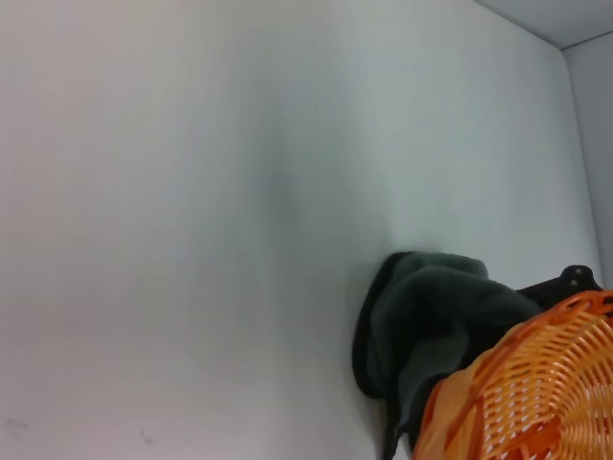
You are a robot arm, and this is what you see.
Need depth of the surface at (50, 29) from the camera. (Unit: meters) About 0.28 m.
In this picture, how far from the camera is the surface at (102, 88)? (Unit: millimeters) About 289 mm.
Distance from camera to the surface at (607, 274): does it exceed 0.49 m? Yes.
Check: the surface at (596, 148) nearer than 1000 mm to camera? Yes.
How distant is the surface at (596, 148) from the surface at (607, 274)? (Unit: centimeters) About 17 cm.
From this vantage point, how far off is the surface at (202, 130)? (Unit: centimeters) About 33 cm.
